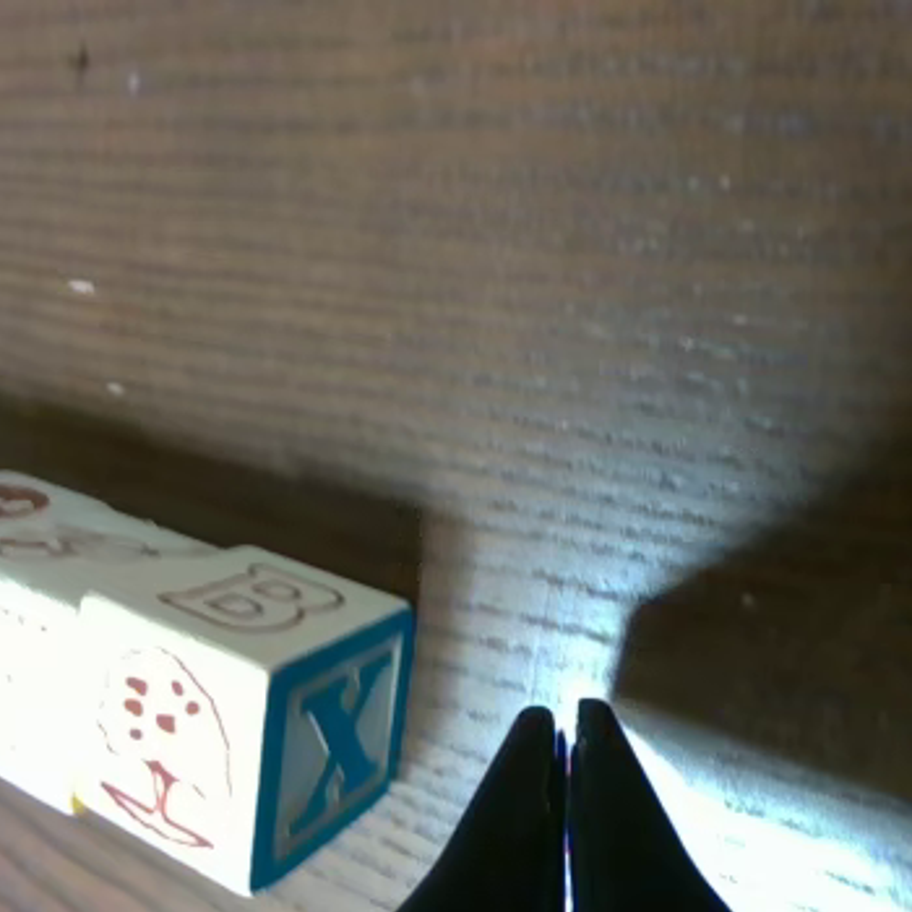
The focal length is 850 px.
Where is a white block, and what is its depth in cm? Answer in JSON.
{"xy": [248, 655], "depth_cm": 9.4}
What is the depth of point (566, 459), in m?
0.106
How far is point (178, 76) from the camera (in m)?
0.125
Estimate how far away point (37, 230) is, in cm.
14.2
